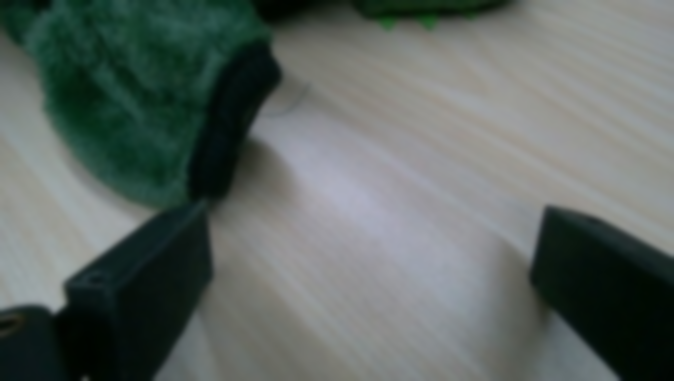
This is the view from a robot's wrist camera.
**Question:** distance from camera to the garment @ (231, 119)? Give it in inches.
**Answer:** 3.2

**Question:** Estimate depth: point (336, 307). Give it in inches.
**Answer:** 3.7

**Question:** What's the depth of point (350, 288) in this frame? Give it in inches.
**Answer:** 3.8

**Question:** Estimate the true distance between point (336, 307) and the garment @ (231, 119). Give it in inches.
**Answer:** 2.2

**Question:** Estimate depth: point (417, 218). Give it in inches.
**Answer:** 4.2

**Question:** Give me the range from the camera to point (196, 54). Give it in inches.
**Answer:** 3.4

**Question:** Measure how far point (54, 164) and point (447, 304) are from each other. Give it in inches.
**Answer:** 5.3

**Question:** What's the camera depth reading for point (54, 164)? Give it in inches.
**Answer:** 4.6

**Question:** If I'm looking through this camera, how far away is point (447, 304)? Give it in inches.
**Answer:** 3.7

